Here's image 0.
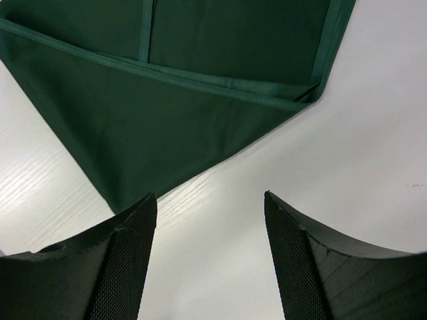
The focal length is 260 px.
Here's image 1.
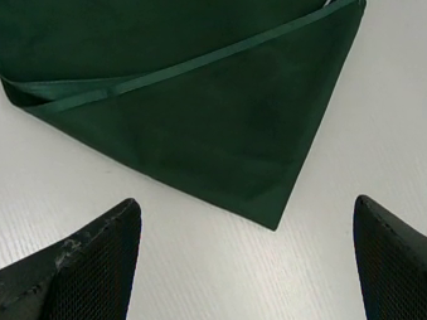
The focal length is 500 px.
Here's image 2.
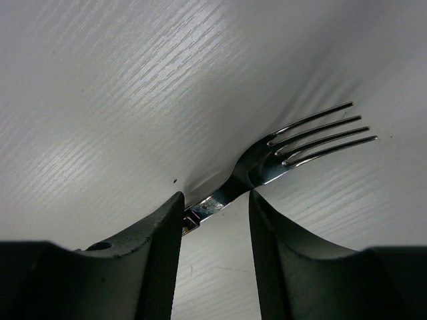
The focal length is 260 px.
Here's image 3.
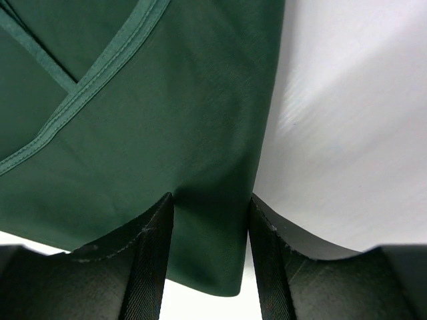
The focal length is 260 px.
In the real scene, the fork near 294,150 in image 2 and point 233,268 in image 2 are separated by 9.7 cm, point to point.
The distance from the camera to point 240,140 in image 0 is 24.5 cm.
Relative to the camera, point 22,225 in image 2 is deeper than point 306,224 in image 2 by 2.7 cm.
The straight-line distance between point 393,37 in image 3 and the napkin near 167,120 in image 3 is 11.0 cm.
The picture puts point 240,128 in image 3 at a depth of 13.0 cm.
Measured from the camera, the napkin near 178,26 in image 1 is 42.0 cm away.
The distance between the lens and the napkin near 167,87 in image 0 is 23.9 cm.
